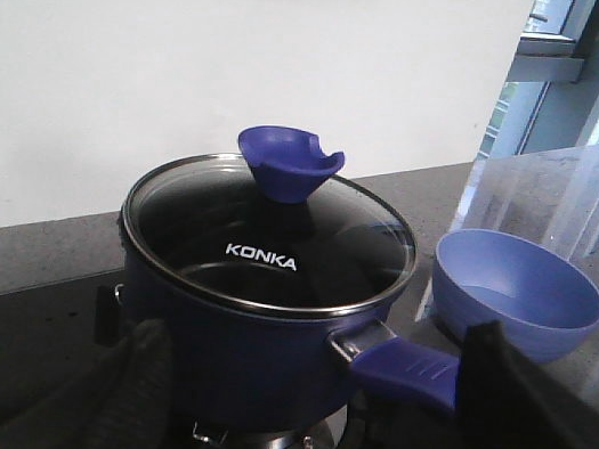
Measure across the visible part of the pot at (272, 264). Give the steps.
True size: about 17.9 cm
Opposite edges: (226, 154), (319, 419)
Size in pixels = sqrt((319 - 226)^2 + (419 - 154)^2) = 281 px
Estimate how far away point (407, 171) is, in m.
0.827
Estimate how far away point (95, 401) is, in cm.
8.0
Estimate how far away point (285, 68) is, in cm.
60.9
